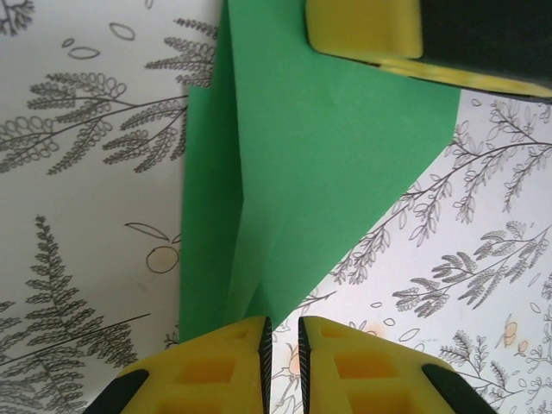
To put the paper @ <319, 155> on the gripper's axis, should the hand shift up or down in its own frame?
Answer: It's up in the gripper's frame.
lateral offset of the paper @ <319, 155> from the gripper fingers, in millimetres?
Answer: Should be 11 mm to the right.
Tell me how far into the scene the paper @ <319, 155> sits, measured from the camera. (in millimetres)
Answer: Its depth is about 108 mm.
